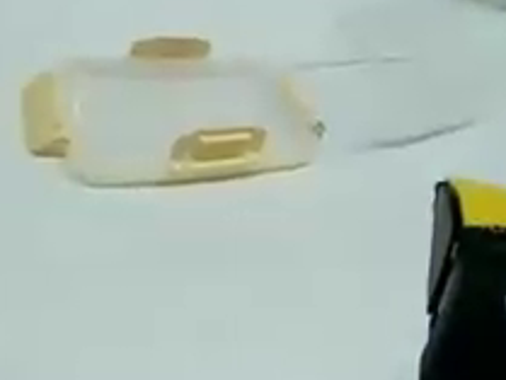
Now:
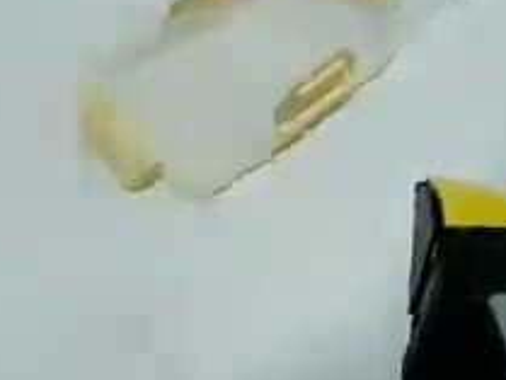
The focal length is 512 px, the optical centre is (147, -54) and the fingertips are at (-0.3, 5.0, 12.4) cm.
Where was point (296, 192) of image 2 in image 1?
[168, 216]
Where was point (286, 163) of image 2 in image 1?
[169, 195]
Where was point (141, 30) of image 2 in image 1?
[102, 53]
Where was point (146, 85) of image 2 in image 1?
[86, 91]
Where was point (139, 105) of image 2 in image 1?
[70, 94]
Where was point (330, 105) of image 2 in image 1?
[228, 171]
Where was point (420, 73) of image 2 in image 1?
[317, 185]
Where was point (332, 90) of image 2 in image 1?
[234, 158]
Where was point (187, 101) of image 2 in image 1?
[112, 115]
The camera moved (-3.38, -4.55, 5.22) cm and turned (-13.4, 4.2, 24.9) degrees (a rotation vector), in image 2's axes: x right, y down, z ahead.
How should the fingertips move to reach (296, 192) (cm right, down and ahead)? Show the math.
Match in image 1: (168, 216)
Lens distortion: large, but it mostly cancels out here
With the camera's turn undone = (168, 216) rotated by (13.4, -4.2, -24.9) degrees = (209, 57)
Shift in y = 57 − 192 = -135 px
Pixels from centre = 57 − (-54) = 111 px
Depth = (focal length × move down − pixels from centre × move ahead) ÷ shift = (512 × (-4.55) − 111 × 5.22) ÷ (-135) = (-2329.6 − 579.42) ÷ (-135) = -2909.02 ÷ (-135) = 21.5 cm
Right of the camera ≈ 7.1 cm
Down from the camera ≈ 11.6 cm
Offset = (right, down, depth) − fingertips = (7.1, 11.6, 21.5) − (-0.3, 5.0, 12.4) = (7.4, 6.6, 9.1) cm
Between the fingers? no
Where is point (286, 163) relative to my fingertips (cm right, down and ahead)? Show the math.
Match in image 1: (169, 195)
Lens distortion: large, but it mostly cancels out here
With the camera's turn undone = (169, 195) rotated by (13.4, -4.2, -24.9) degrees = (202, 41)
Shift in y = 41 − 163 = -122 px
Pixels from centre = 41 − (-54) = 95 px
Depth = (focal length × move down − pixels from centre × move ahead) ÷ shift = (512 × (-4.55) − 95 × 5.22) ÷ (-122) = (-2329.6 − 495.9) ÷ (-122) = -2825.5 ÷ (-122) = 23.2 cm
Right of the camera ≈ 7.0 cm
Down from the camera ≈ 10.8 cm
Offset = (right, down, depth) − fingertips = (7.0, 10.8, 23.2) − (-0.3, 5.0, 12.4) = (7.3, 5.8, 10.8) cm
Between the fingers? no
